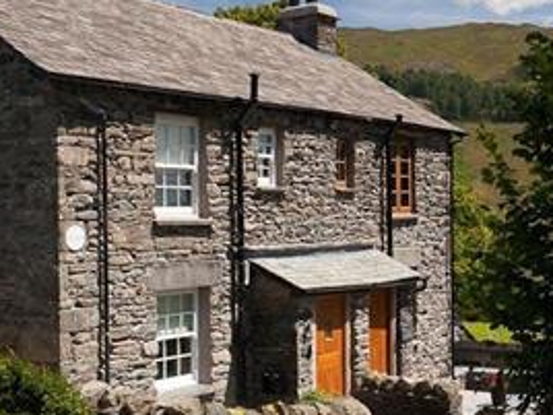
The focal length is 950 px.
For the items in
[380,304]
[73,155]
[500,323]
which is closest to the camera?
[500,323]

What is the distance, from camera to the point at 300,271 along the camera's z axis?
17079mm

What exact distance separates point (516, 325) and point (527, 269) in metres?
0.47

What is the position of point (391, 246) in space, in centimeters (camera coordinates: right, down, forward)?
(247, 85, 2036)

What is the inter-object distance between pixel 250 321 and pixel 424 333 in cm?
600

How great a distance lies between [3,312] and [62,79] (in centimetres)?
362

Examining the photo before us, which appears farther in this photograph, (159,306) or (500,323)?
(159,306)

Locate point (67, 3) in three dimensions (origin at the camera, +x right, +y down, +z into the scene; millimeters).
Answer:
(-3749, -3666, 17485)

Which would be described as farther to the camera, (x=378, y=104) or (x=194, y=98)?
(x=378, y=104)

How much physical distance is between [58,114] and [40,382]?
7760 mm

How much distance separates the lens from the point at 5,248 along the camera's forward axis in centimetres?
1451

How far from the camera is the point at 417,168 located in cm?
2165

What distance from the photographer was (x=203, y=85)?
52.8 feet

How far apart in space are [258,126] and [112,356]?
501cm

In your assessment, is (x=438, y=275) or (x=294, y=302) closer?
(x=294, y=302)

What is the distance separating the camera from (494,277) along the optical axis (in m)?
7.96

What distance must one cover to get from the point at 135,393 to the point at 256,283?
326cm

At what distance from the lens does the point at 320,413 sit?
1333 cm

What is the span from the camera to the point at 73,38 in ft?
51.0

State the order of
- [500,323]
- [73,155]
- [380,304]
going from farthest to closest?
[380,304] → [73,155] → [500,323]

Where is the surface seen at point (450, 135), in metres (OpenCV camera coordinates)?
(4.14, -1.71, 22.44)

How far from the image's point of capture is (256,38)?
21.9 metres

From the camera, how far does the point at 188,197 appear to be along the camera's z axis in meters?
16.1
